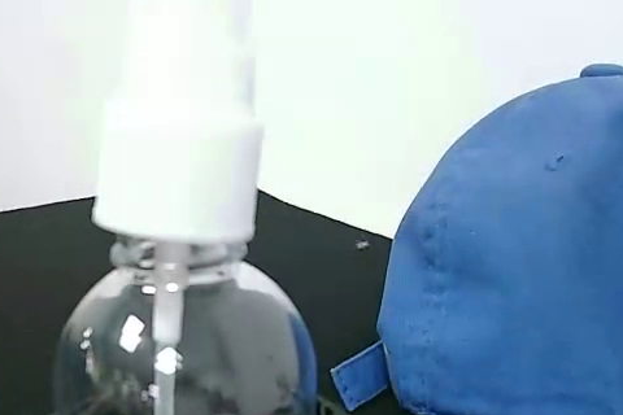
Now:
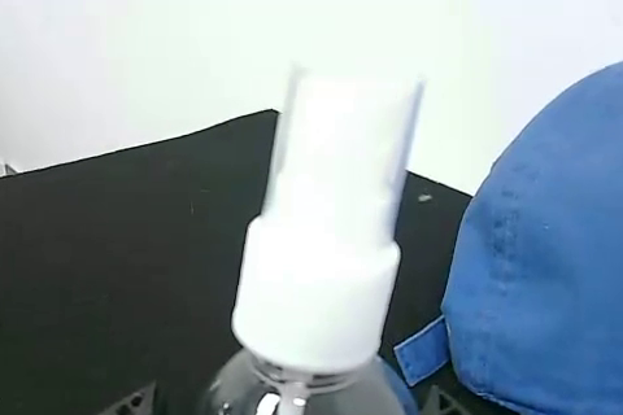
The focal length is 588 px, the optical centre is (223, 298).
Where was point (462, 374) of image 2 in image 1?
[402, 394]
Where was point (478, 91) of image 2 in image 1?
[408, 143]
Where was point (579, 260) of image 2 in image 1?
[509, 263]
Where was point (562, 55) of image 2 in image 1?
[484, 105]
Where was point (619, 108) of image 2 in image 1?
[536, 121]
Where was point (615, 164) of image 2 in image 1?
[536, 168]
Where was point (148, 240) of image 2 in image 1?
[77, 274]
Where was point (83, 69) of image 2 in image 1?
[31, 138]
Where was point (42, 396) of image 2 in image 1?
out of view
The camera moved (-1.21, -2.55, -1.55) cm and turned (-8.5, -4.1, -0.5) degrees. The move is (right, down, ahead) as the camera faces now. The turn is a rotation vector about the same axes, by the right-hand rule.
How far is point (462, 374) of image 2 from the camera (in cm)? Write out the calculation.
Match in image 1: (402, 394)
Lens distortion: small
Corrected for the turn = (402, 394) rotated by (8.5, 4.1, 0.5) degrees = (446, 309)
Shift in y = 309 - 374 = -65 px
Pixels from centre = 309 - 298 = 11 px
Depth = (focal length * move down - pixels from centre * move ahead) / shift = (588 * (-2.55) - 11 * (-1.55)) / (-65) = (-1499.4 - (-17.05)) / (-65) = -1482.35 / (-65) = 22.8 cm
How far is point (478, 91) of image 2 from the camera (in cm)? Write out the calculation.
Match in image 1: (408, 143)
Lens distortion: small
Corrected for the turn = (408, 143) rotated by (8.5, 4.1, 0.5) degrees = (469, 41)
Shift in y = 41 - 91 = -50 px
Pixels from centre = 41 - 298 = -257 px
Depth = (focal length * move down - pixels from centre * move ahead) / shift = (588 * (-2.55) - (-257) * (-1.55)) / (-50) = (-1499.4 - 398.35) / (-50) = -1897.75 / (-50) = 38.0 cm
